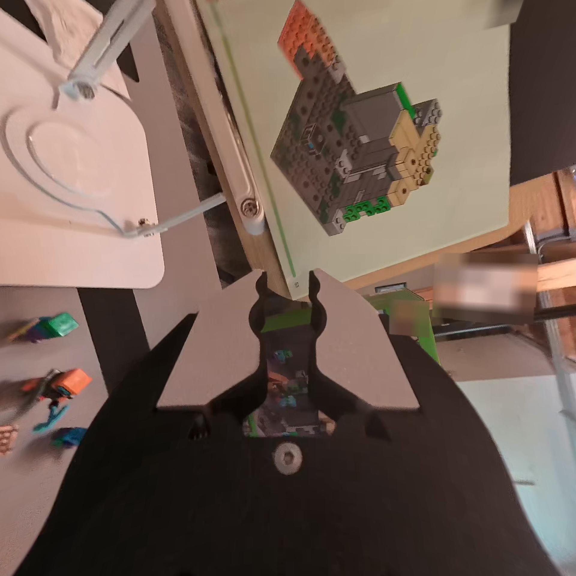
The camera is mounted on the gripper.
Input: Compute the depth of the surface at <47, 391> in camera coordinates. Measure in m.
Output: Approx. 0.155 m
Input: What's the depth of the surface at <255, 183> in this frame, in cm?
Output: Approx. 14.6 cm
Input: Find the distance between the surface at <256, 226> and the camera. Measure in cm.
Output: Approx. 15.3 cm
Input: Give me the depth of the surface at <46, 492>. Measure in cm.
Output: Approx. 16.1 cm
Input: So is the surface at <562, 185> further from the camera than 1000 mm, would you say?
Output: Yes
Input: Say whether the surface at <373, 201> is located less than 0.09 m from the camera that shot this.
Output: No
